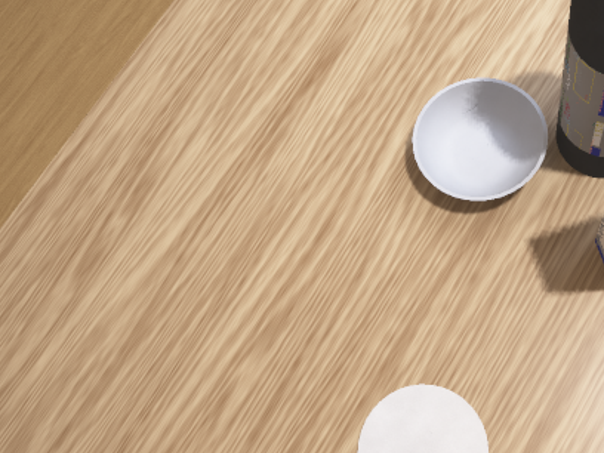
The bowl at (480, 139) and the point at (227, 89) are 9.1 inches apart.
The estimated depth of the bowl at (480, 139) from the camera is 22.2 inches.
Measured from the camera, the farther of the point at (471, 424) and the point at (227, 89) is the point at (227, 89).
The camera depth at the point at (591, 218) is 20.6 inches.
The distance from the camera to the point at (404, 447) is 19.9 inches.
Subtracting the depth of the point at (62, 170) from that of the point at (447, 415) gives -6.6 inches.
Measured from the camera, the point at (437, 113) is 22.3 inches away.
